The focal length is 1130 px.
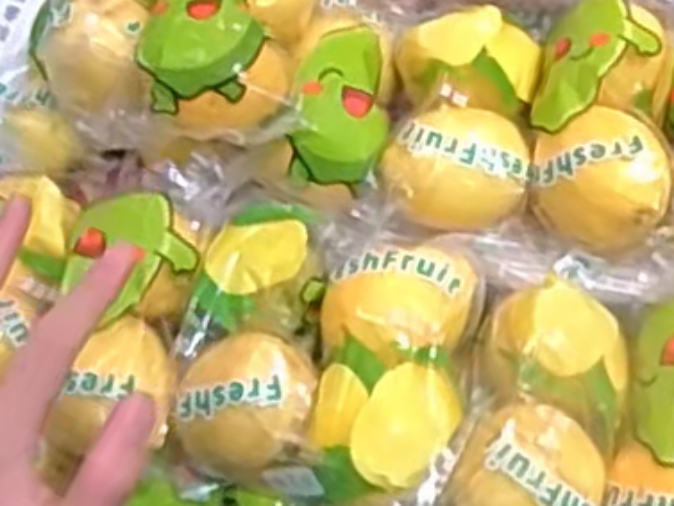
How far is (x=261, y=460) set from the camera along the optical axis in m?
0.50

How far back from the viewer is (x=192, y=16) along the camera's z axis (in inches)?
20.67

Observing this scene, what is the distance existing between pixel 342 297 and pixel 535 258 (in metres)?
0.10

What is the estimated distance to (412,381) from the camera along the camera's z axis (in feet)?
1.63

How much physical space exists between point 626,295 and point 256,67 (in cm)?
20.7

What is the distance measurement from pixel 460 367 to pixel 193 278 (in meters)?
0.13

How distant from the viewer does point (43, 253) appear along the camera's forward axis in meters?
0.56

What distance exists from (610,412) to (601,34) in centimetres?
17.8

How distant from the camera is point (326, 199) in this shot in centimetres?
55.6

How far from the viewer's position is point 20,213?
1.403 ft

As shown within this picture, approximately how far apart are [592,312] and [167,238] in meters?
0.20

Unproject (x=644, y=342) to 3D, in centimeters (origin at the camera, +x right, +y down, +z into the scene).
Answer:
(13.6, 3.9, 50.0)

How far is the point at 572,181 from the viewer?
520 mm

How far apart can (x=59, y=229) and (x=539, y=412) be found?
0.25 meters

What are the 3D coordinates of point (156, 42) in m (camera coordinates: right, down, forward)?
(-0.084, -0.098, 0.518)

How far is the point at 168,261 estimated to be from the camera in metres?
0.53

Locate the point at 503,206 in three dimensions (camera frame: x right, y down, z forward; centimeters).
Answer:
(7.9, -2.3, 53.7)

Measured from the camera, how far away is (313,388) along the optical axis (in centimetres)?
51.5
